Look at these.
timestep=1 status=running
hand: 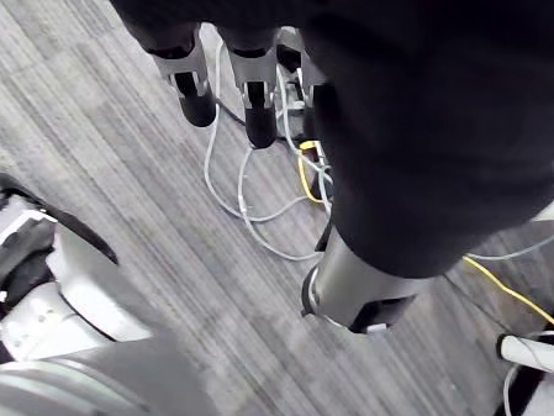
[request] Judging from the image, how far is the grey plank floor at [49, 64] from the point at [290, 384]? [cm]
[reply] 63.5 cm
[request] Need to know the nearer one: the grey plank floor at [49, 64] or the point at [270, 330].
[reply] the grey plank floor at [49, 64]
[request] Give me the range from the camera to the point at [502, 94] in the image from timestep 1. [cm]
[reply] 5.8 cm
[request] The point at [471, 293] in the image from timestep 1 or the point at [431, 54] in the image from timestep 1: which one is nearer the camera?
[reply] the point at [431, 54] in the image from timestep 1
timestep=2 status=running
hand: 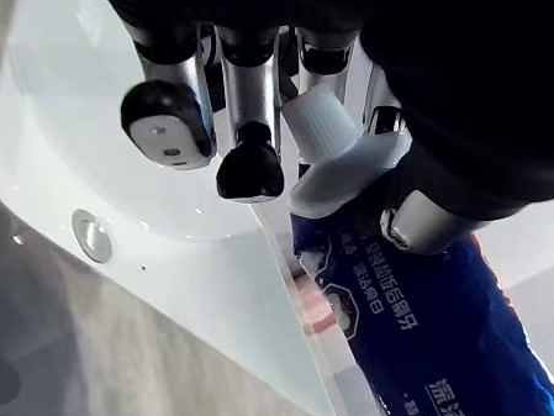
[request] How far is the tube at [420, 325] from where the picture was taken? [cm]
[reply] 8.6 cm
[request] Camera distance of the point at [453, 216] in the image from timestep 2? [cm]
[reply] 7.4 cm
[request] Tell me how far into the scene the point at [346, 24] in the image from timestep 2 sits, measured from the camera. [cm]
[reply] 6.2 cm
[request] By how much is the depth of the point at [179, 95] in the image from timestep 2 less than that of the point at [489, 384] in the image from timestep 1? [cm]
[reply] 76.7 cm
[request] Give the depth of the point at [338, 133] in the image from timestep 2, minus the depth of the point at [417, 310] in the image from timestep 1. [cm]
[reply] -67.0 cm
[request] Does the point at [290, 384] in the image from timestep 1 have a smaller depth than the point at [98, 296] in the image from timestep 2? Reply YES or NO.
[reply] NO
